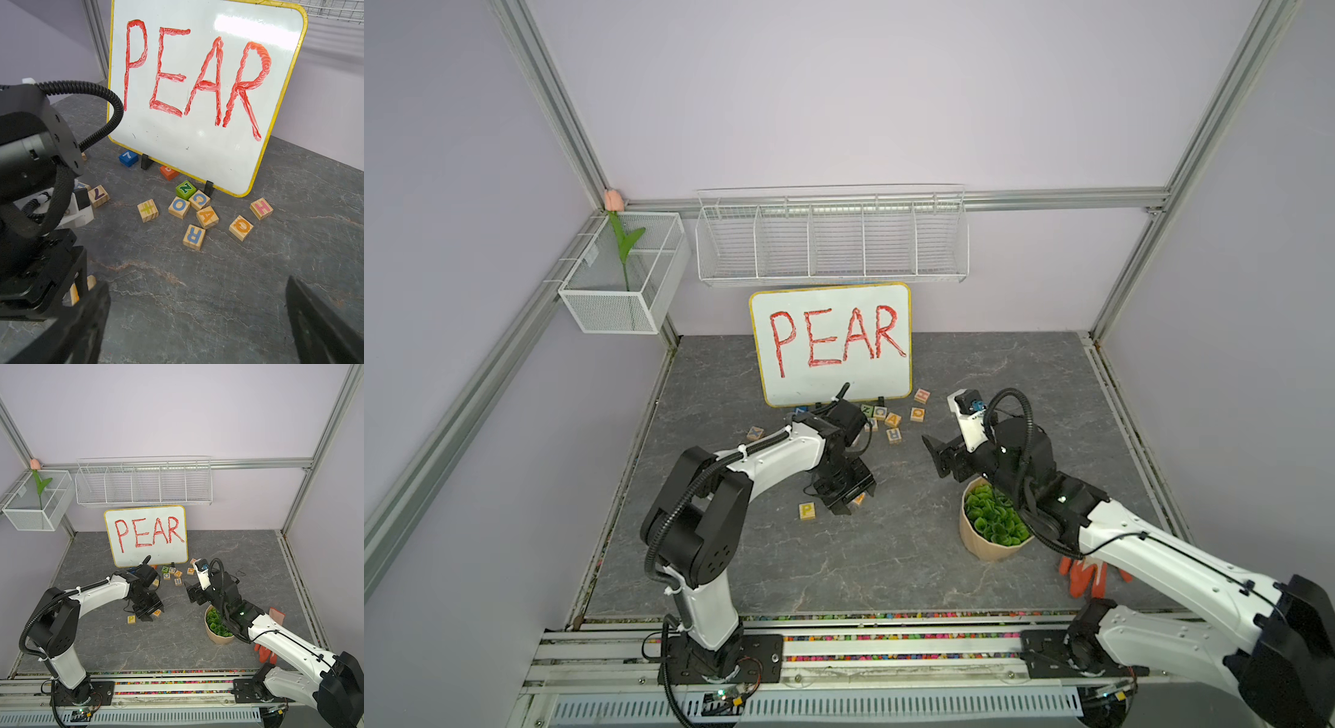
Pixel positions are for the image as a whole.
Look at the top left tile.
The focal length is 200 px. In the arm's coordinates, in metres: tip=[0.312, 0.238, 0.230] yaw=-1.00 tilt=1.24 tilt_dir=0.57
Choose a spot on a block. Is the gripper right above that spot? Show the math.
Block: at (207, 216)
Going straight down, the gripper lands at: (193, 356)
Offset right in the image ≈ 0.020 m
Offset up in the image ≈ 0.179 m
Image right, in the arm's axes = (cos(yaw), sin(yaw)) = (cos(-1.00), sin(-1.00)) = (0.540, -0.841)
Image up, in the arm's axes = (-sin(yaw), cos(yaw)) = (0.841, 0.540)
Move = offset right × image right + offset up × image up = 0.020 × (0.540, -0.841) + 0.179 × (0.841, 0.540) = (0.161, 0.080) m
New position = tip + move = (0.312, 0.238) + (0.161, 0.080) = (0.473, 0.318) m
Length of the move = √(0.161² + 0.080²) = 0.180 m
Lined up (within 0.02 m)? 0.180 ≥ 0.02, so no
